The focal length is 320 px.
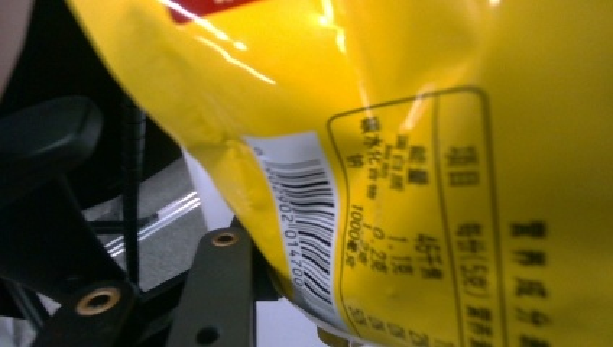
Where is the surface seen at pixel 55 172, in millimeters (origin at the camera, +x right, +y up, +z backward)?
(-168, 0, -209)

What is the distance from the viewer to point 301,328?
0.16 meters

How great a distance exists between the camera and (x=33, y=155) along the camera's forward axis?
0.20 meters

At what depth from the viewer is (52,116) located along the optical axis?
9.08 inches

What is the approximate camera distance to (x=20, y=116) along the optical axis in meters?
0.23

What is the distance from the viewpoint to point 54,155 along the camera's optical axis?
8.07 inches

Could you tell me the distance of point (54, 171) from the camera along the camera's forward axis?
20.9 centimetres

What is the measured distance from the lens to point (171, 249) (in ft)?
3.61

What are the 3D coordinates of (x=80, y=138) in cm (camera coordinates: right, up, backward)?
(-15.7, 2.4, -21.7)

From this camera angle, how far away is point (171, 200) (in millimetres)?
1259

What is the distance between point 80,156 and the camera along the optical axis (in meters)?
0.22
